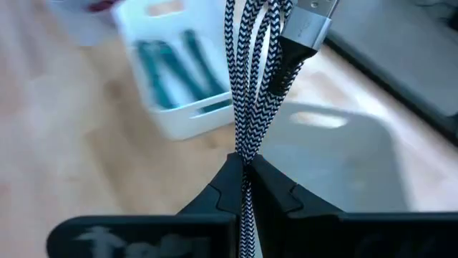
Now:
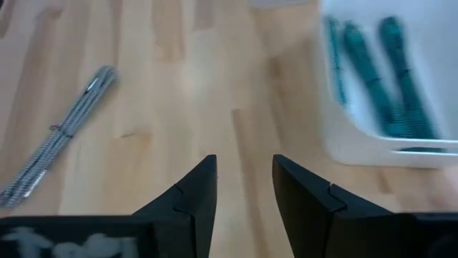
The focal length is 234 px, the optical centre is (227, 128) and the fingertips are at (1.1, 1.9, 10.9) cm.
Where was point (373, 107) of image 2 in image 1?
[191, 92]
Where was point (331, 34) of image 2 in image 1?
[142, 51]
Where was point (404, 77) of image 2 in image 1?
[205, 67]
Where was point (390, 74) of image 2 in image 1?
[197, 68]
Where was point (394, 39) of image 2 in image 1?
[192, 44]
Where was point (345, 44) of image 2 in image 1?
[160, 56]
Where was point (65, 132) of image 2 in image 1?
out of view
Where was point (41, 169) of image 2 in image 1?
out of view
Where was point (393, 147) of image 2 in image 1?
[196, 109]
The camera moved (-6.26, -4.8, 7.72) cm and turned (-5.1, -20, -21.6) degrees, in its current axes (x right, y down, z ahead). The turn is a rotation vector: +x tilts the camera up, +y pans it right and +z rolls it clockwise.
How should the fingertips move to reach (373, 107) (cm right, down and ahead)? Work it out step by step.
Same point in image 1: (191, 92)
Lens distortion: small
Corrected for the turn = (191, 92) rotated by (5.1, 20, 21.6) degrees = (292, 74)
Parallax in x = 292 - 373 = -81 px
Pixels from centre = 292 - 227 = 65 px
Depth = (focal length × move right - pixels from centre × move ahead) / parallax = (234 × (-6.26) - 65 × 7.72) / (-81) = (-1464.84 - 501.8) / (-81) = -1966.64 / (-81) = 24.3 cm
Right of the camera ≈ 15.4 cm
Down from the camera ≈ -2.1 cm
Offset = (right, down, depth) - fingertips = (15.4, -2.1, 24.3) - (1.1, 1.9, 10.9) = (14.3, -4.0, 13.4) cm
Is that point where the fingertips would close? no
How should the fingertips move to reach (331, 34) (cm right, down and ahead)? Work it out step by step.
Same point in image 1: (142, 51)
Lens distortion: small
Corrected for the turn = (142, 51) rotated by (5.1, 20, 21.6) degrees = (261, 20)
Parallax in x = 261 - 331 = -70 px
Pixels from centre = 261 - 227 = 34 px
Depth = (focal length × move right - pixels from centre × move ahead) / parallax = (234 × (-6.26) - 34 × 7.72) / (-70) = (-1464.84 - 262.48) / (-70) = -1727.32 / (-70) = 24.7 cm
Right of the camera = (x - centre x) × depth / focal length = (331 - 227) × 24.7 / 234 = 11.0 cm
Down from the camera = (y - centre y) × depth / focal length = (34 - 128) × 24.7 / 234 = -9.9 cm
Offset = (right, down, depth) - fingertips = (11.0, -9.9, 24.7) - (1.1, 1.9, 10.9) = (9.9, -11.8, 13.8) cm
Is that point where the fingertips would close? no
